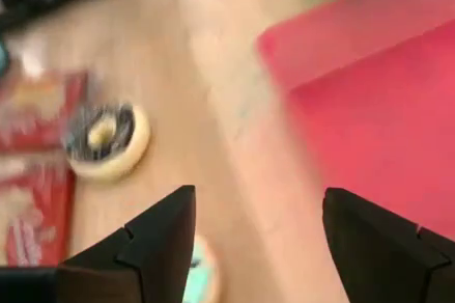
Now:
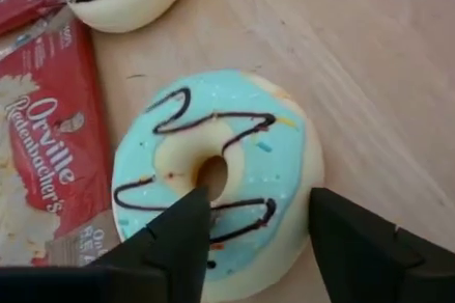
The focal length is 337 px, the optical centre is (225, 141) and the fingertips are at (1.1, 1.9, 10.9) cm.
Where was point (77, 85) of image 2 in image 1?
[58, 209]
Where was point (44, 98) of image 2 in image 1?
[35, 211]
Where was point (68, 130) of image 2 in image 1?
[44, 237]
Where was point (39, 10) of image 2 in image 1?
[50, 148]
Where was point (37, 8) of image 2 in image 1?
[49, 146]
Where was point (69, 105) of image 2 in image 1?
[49, 221]
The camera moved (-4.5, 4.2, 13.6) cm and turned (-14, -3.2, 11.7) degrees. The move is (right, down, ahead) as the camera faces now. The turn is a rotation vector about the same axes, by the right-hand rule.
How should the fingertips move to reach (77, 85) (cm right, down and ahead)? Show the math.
Match in image 1: (58, 209)
Lens distortion: small
Without the rotation = (58, 209) rotated by (14, 3.2, -11.7) degrees = (93, 154)
Disparity in y = 154 − 85 = 69 px
Pixels from centre = 154 − 141 = 13 px
Depth = (focal length × move down − pixels from centre × move ahead) / disparity = (337 × 4.2 − 13 × 13.6) / 69 = (1415.4 − 176.8) / 69 = 1238.6 / 69 = 18.0 cm
Right of the camera = (x − centre x) × depth / focal length = (77 − 225) × 18.0 / 337 = -7.9 cm
Down from the camera = (y − centre y) × depth / focal length = (85 − 141) × 18.0 / 337 = -3.0 cm
Offset = (right, down, depth) − fingertips = (-7.9, -3.0, 18.0) − (1.1, 1.9, 10.9) = (-9.0, -4.9, 7.1) cm
Between the fingers? no
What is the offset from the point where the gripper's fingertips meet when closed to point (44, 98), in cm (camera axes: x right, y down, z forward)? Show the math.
Match in image 1: (35, 211)
Lens distortion: small
Without the rotation = (35, 211) rotated by (14, 3.2, -11.7) degrees = (73, 160)
Disparity in y = 160 − 98 = 62 px
Pixels from centre = 160 − 141 = 19 px
Depth = (focal length × move down − pixels from centre × move ahead) / disparity = (337 × 4.2 − 19 × 13.6) / 62 = (1415.4 − 258.4) / 62 = 1157 / 62 = 18.7 cm
Right of the camera ≈ -10.2 cm
Down from the camera ≈ -2.5 cm
Offset = (right, down, depth) − fingertips = (-10.2, -2.5, 18.7) − (1.1, 1.9, 10.9) = (-11.3, -4.4, 7.8) cm
Between the fingers? no
